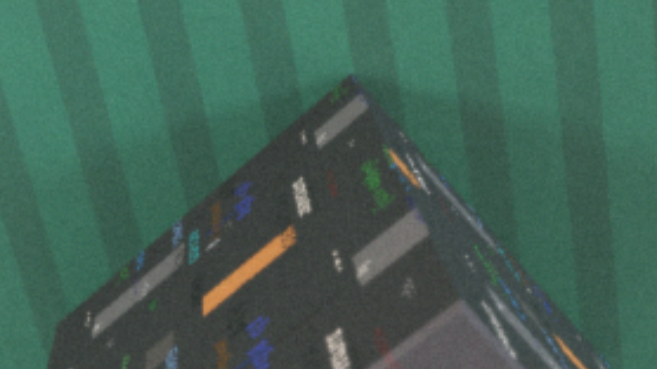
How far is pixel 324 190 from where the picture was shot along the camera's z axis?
0.579ft

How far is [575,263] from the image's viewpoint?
0.760 ft

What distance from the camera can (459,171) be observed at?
0.729ft

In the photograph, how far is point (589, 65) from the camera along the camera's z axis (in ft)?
0.71
